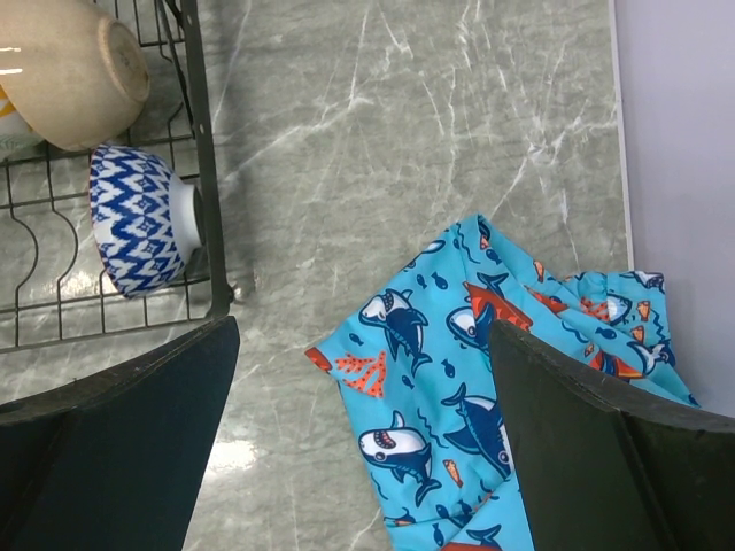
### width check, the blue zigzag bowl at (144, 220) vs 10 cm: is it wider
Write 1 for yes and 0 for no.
0

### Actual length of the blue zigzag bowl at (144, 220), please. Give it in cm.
The physical length of the blue zigzag bowl at (144, 220) comes to roughly 10.1 cm.

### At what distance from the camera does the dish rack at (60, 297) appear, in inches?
From where the picture was taken, the dish rack at (60, 297) is about 15.5 in away.

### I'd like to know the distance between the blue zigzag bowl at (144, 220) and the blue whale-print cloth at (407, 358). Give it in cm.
From the blue zigzag bowl at (144, 220) to the blue whale-print cloth at (407, 358) it is 22.5 cm.

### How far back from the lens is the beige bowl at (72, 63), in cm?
The beige bowl at (72, 63) lies at roughly 30.8 cm from the camera.

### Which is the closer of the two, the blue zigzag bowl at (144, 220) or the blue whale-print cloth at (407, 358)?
Checking the blue zigzag bowl at (144, 220) against the blue whale-print cloth at (407, 358), the one with less depth is the blue zigzag bowl.

